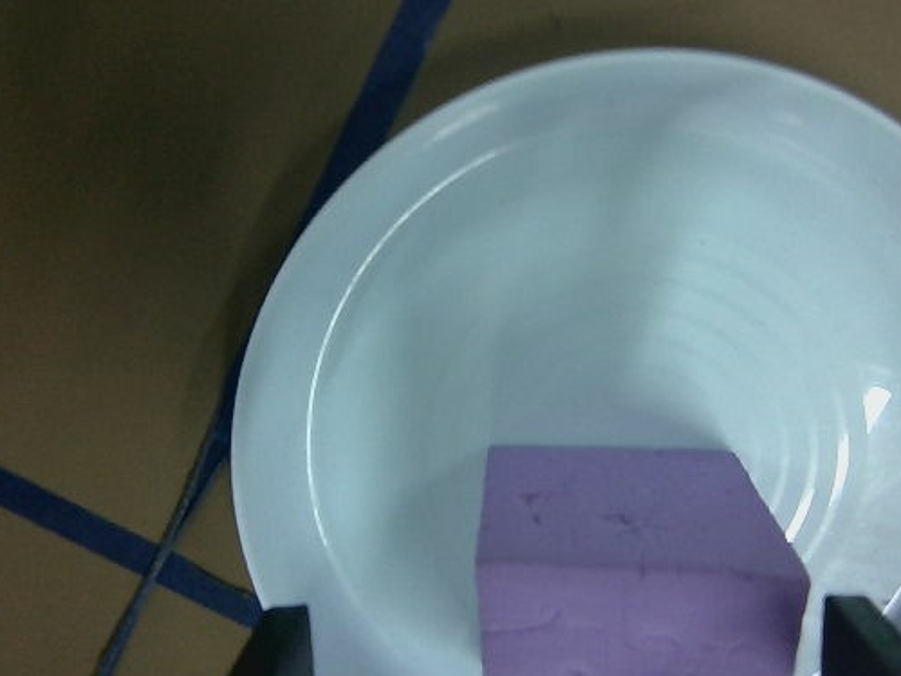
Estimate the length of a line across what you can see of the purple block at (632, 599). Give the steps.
True size ≈ 6.0 cm
Opposite edges: (479, 599), (806, 599)
Apparent size = 806 − 479 = 327 px
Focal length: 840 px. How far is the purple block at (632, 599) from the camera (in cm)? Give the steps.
Depth = focal length × true size / apparent size = 840 × 6.0 / 327 = 15.4 cm
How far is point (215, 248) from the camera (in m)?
0.204
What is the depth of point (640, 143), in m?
0.192
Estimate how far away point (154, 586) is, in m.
0.222
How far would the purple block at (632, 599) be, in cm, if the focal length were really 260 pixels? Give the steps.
Depth = focal length × true size / apparent size = 260 × 6.0 / 327 = 4.8 cm
